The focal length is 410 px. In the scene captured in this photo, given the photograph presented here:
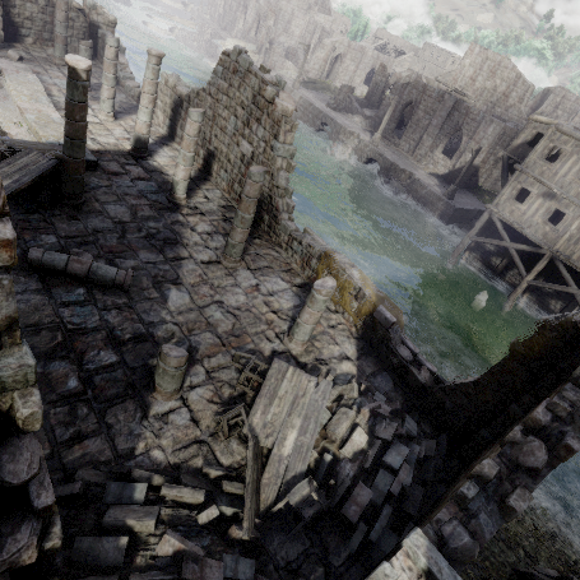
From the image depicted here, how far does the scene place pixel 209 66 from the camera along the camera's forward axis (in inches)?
2004

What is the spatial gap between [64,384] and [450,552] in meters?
7.25

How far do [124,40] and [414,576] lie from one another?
53.7 metres

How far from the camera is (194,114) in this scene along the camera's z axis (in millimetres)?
12986

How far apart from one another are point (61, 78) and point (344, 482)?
889 inches

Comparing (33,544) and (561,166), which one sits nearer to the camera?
(33,544)

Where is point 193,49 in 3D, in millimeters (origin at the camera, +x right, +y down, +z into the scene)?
(-13200, -33075, 56598)

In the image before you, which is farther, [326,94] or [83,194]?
[326,94]

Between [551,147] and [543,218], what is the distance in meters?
4.12

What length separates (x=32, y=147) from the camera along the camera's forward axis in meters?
13.5

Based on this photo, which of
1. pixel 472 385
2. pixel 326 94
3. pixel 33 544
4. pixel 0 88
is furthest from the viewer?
pixel 326 94

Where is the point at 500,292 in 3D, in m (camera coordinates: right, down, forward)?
(14.48, 0.16, 27.54)

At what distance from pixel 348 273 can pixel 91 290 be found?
23.7 ft

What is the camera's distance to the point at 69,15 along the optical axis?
2298cm

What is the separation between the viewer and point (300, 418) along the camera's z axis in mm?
8548

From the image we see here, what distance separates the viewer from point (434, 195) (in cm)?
3482

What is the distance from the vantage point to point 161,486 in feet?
22.8

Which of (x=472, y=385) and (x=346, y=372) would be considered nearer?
(x=472, y=385)

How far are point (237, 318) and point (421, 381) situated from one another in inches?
212

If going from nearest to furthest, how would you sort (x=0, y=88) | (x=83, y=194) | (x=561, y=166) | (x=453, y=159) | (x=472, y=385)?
(x=472, y=385)
(x=83, y=194)
(x=0, y=88)
(x=561, y=166)
(x=453, y=159)

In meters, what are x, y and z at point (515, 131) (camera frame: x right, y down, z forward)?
(21.69, -15.18, 38.47)

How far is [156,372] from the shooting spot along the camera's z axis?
835 cm

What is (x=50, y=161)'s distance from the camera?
1192 cm
